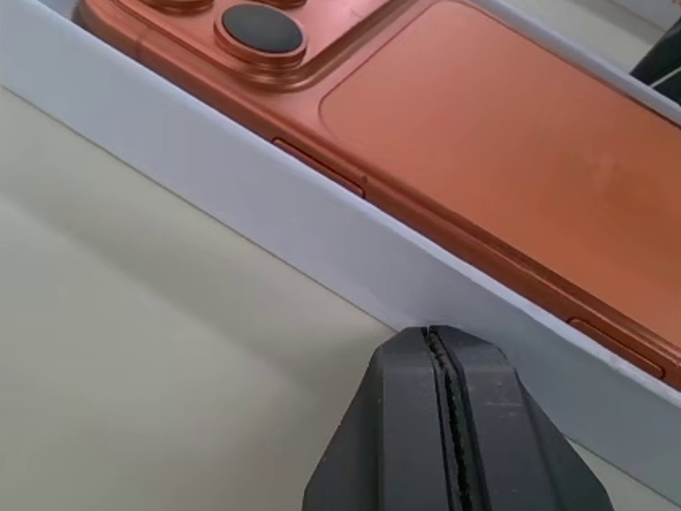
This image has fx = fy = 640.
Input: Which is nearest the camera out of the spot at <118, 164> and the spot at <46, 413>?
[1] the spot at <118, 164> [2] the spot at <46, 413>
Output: [2]
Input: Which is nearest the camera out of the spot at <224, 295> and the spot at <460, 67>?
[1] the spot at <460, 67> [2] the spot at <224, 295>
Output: [2]
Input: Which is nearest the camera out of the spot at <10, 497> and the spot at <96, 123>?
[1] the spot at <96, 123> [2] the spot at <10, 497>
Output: [2]
